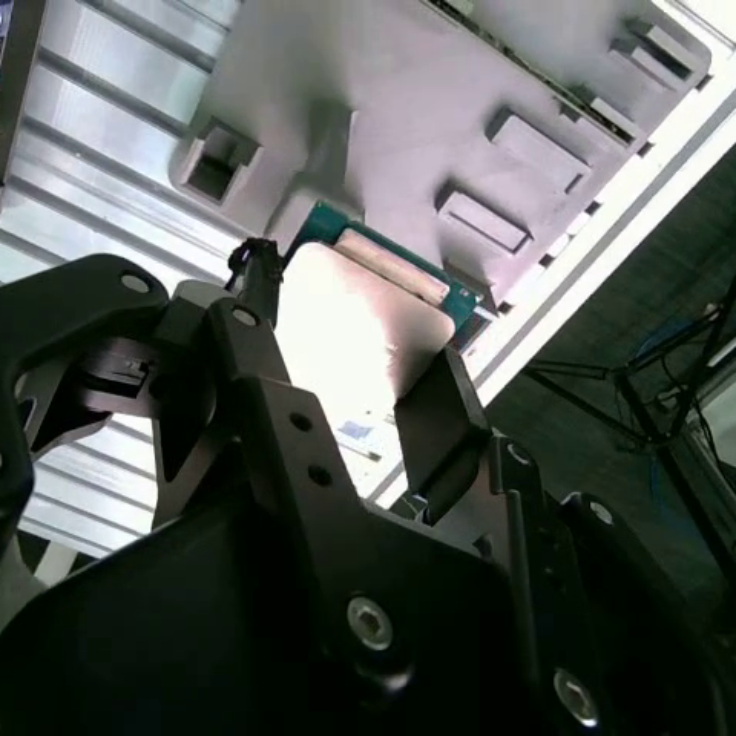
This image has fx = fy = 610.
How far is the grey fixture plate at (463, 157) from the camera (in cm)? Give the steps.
True size ≈ 22.3 cm
Edge pixels: (223, 51), (621, 165)
Size in the image = √((621 − 223)² + (165 − 51)²) = 414 px
Depth = focal length × true size / size in the image = 610 × 22.3 / 414 = 32.9 cm
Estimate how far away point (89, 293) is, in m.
0.10
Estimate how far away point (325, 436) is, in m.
0.09
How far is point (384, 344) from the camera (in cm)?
14.8
